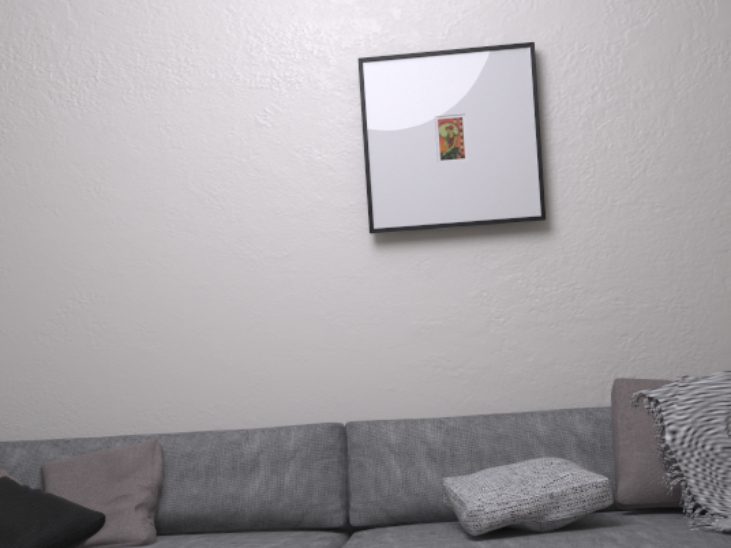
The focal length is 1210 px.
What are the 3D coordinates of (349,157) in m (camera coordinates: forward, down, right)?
(4.07, -0.39, -0.05)

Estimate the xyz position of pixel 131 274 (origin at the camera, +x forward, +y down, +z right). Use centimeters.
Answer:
(415, 0, -80)

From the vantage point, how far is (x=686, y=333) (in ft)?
12.8

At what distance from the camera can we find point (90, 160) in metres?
4.19

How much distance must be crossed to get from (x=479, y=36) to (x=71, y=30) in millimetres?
1395

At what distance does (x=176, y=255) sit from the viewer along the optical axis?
4.13m

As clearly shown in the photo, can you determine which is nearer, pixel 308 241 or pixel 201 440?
pixel 201 440

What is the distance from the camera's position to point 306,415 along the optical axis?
4.05 meters

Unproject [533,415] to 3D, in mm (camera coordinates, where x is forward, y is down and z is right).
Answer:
(3662, 431, 515)

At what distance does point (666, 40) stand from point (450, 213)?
894mm

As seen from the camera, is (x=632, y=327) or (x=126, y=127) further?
(x=126, y=127)

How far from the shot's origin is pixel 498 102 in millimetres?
3942

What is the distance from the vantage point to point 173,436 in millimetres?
3791

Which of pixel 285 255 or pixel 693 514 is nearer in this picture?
pixel 693 514

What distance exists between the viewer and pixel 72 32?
4.22 metres

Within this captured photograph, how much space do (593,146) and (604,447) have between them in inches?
39.9

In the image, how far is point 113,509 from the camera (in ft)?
11.6

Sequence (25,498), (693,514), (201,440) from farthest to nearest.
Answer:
(201,440)
(25,498)
(693,514)

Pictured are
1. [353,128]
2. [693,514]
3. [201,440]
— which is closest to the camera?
[693,514]

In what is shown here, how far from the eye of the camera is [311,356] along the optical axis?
405 centimetres

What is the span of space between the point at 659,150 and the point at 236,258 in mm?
1441

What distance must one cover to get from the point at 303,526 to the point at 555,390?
947 mm

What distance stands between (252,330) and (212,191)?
491mm
